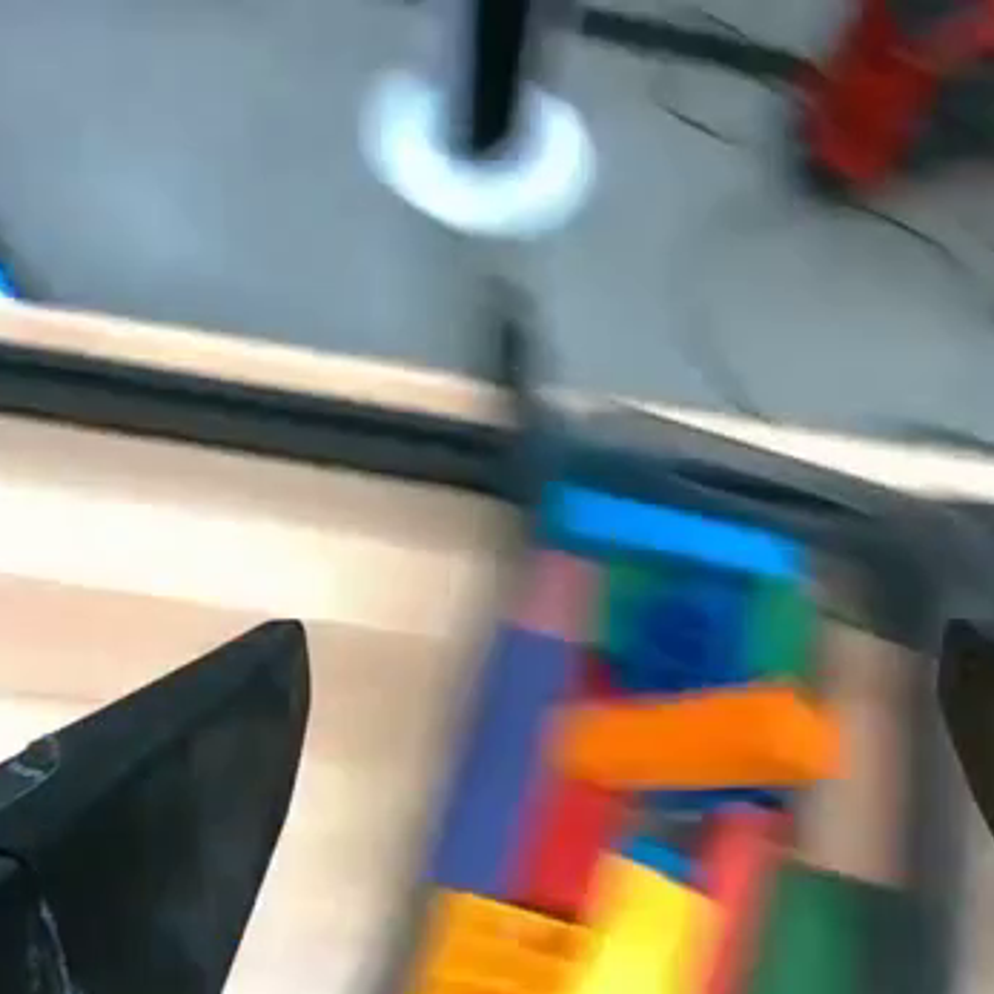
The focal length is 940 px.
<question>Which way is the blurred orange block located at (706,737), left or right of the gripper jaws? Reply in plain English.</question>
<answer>right</answer>
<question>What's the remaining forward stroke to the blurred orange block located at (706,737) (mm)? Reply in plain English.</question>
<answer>About 124 millimetres along the axis.</answer>
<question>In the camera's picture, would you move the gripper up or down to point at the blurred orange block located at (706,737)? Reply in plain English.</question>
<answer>Direction: down.</answer>
